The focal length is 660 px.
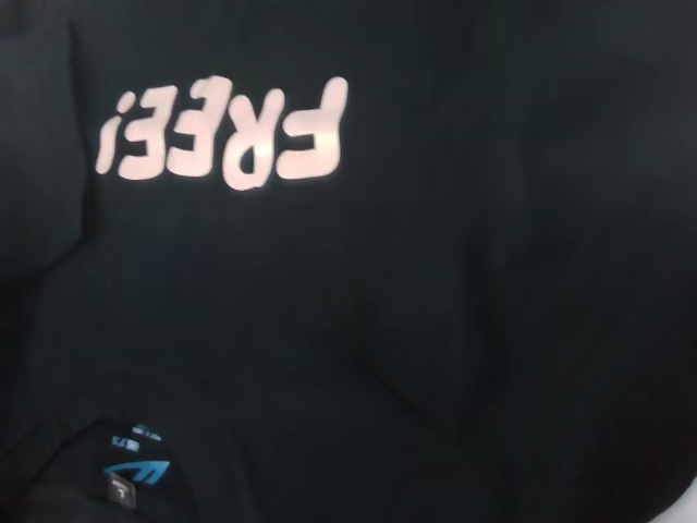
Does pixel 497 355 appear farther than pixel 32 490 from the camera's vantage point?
No

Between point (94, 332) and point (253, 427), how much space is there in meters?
0.124

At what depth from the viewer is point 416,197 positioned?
0.263 metres

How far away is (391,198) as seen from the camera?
269mm

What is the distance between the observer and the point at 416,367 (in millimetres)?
244

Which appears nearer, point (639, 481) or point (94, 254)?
point (639, 481)

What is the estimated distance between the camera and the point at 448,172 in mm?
258

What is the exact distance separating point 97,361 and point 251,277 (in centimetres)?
10.5

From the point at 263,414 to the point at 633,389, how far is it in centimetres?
14.6

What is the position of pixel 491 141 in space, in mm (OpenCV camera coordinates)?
(52, -46, 250)

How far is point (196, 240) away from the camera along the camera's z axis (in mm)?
327

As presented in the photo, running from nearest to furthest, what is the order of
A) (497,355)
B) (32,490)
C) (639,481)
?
(639,481)
(497,355)
(32,490)

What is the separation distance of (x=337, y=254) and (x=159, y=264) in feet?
0.361

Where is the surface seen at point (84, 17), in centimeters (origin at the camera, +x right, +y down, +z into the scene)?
(-17.9, -16.2, 44.0)

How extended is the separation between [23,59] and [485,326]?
0.398 m

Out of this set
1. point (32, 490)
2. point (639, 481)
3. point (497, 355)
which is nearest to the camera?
point (639, 481)

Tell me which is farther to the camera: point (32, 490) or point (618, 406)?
point (32, 490)

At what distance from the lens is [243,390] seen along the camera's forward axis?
286mm

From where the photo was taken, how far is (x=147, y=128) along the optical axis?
1.218 feet

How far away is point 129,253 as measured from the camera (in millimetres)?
353

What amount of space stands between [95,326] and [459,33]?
234mm

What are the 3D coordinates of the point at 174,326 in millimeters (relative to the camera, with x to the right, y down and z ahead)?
(-87, 30, 319)

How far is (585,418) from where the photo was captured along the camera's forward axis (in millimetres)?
208
